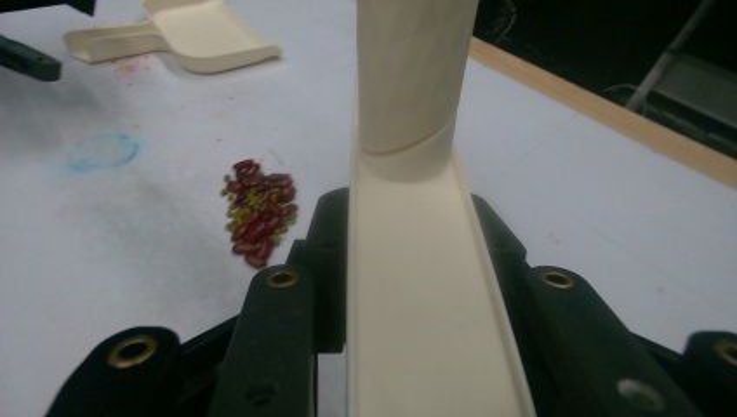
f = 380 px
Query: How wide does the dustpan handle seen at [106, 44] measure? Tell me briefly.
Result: Just about 31 millimeters.
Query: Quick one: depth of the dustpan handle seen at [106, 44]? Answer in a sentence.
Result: I'd estimate 369 millimeters.
